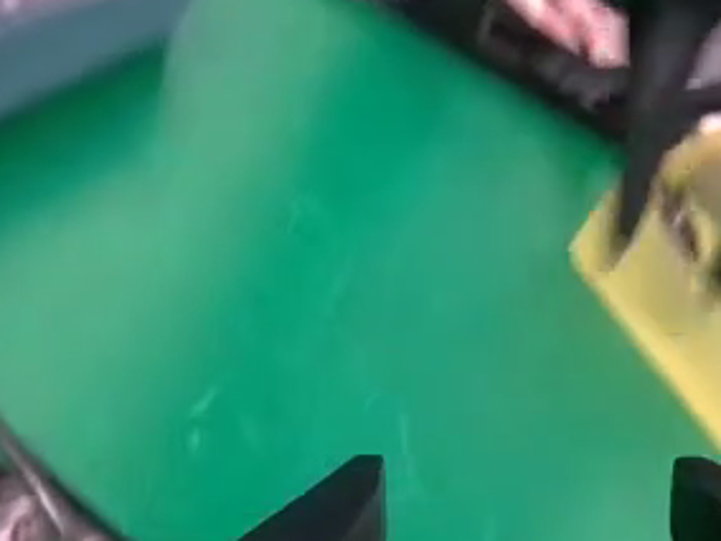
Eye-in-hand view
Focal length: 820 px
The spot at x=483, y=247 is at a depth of 47 centimetres.
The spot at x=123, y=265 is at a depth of 36 centimetres.
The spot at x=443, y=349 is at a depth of 41 centimetres.
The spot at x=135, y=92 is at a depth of 42 centimetres.
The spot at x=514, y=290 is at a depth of 46 centimetres.
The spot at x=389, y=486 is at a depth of 35 centimetres.
